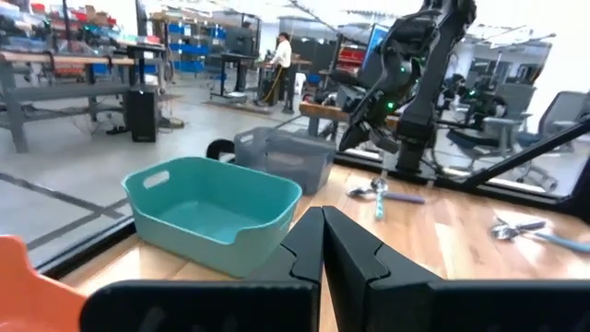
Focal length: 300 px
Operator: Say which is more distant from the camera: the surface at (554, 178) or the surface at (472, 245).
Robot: Looks like the surface at (554, 178).
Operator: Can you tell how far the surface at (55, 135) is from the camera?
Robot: Estimated at 3.07 metres.
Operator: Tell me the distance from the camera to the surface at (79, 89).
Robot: Close to 3.06 metres.
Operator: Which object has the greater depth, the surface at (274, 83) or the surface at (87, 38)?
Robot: The surface at (274, 83) sits farther back.
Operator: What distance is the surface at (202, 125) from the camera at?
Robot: Around 4.01 metres.
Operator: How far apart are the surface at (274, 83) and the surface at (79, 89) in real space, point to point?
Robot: About 2.78 metres, straight-line.
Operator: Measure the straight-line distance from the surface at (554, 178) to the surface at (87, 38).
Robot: Close to 4.96 metres.
